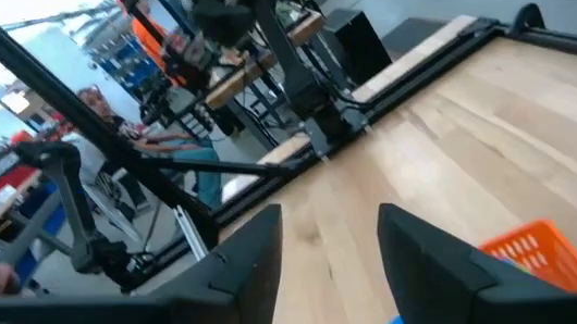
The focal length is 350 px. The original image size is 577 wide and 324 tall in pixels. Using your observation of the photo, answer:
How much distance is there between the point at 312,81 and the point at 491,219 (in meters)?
0.398

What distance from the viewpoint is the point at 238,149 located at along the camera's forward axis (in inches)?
101.29

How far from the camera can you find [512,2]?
7.913ft

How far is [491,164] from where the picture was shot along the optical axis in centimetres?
46.9

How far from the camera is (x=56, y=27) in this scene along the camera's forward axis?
4186mm

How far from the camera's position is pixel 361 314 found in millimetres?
429

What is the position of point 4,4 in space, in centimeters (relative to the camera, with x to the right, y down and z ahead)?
(-304.2, -169.0, 391.1)

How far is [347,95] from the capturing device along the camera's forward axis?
82.0 centimetres

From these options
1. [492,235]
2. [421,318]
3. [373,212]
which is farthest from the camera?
[373,212]

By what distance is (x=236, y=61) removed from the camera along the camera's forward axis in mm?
2118

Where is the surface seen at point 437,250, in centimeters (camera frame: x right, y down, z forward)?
(3.2, 1.9, 7.4)

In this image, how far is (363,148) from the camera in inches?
27.38

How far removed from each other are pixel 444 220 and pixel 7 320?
48.3cm

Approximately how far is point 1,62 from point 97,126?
0.163m

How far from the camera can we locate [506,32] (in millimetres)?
639

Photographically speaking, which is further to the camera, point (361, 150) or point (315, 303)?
point (361, 150)

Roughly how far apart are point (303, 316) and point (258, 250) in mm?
457

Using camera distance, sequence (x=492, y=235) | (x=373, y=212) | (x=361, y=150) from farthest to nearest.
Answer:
(x=361, y=150) → (x=373, y=212) → (x=492, y=235)

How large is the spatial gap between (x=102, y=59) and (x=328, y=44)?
313.3 centimetres

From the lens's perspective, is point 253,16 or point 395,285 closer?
point 395,285

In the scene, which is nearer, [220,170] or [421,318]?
[421,318]

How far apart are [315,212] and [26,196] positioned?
374.2cm

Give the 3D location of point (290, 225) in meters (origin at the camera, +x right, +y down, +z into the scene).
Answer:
(0.004, 0.119, 0.662)
